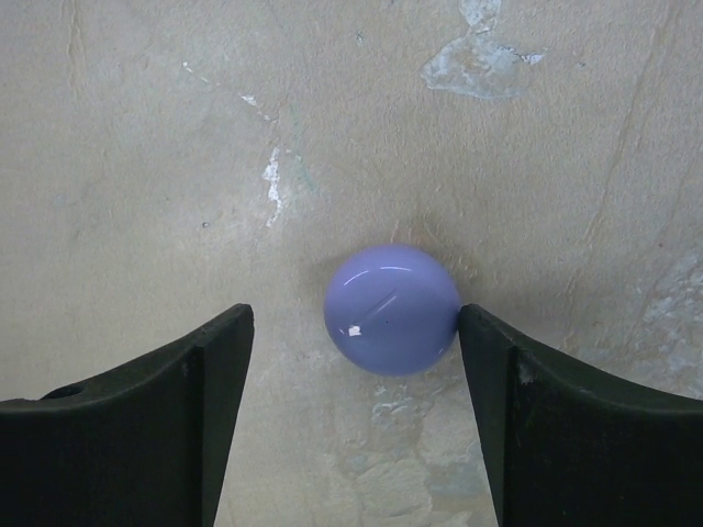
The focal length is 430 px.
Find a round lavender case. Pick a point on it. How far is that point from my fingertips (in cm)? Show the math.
Where the fingertips would meet: at (355, 315), depth ~ 15.0 cm
Round lavender case: at (391, 299), depth ~ 14.7 cm
Ahead = object depth - fingertip depth = 14.7 - 15.0 = -0.3 cm
Right of the fingertips ~ 1.2 cm
Down from the fingertips ~ -0.6 cm
Straight-line distance = sqrt(ahead**2 + right**2 + down**2) = sqrt((-0.3)**2 + 1.2**2 + (-0.6)**2) = 1.4 cm
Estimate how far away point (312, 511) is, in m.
0.205
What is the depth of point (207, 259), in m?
0.181
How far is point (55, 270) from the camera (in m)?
0.198
